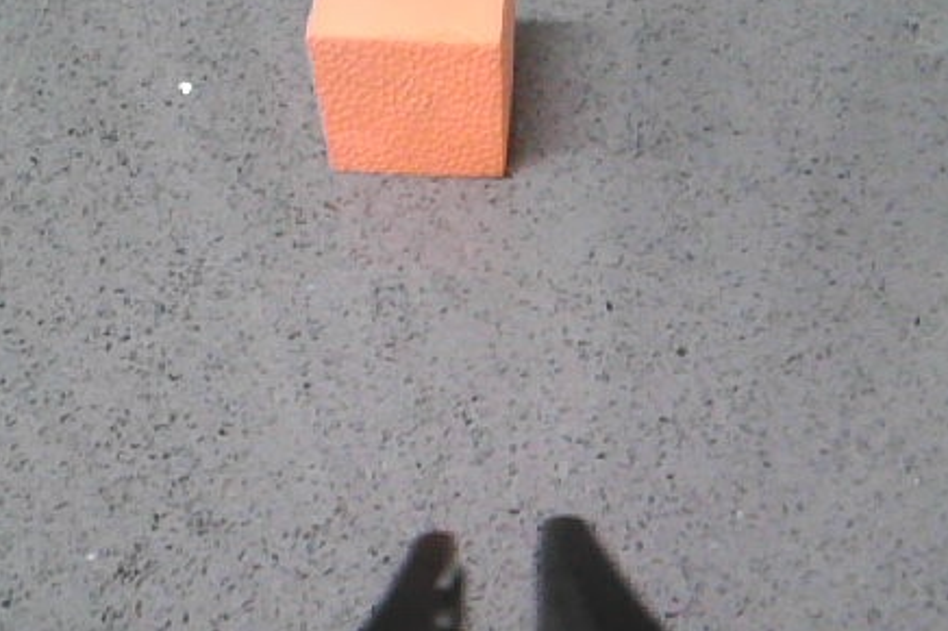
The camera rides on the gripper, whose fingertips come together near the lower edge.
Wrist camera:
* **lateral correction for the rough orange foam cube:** Left
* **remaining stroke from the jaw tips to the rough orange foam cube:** 237 millimeters
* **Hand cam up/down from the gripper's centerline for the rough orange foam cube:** Up
